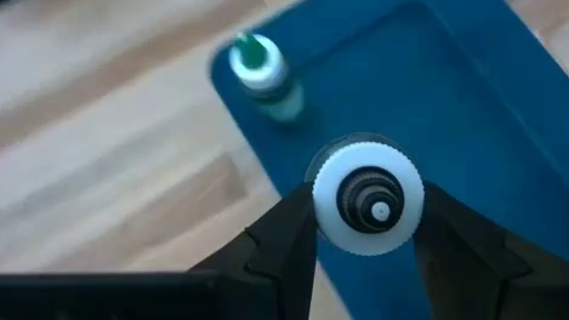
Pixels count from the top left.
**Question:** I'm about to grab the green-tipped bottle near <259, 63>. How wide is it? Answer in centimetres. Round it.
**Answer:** roughly 3 centimetres

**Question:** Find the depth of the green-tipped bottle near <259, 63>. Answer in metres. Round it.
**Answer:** roughly 0.21 metres

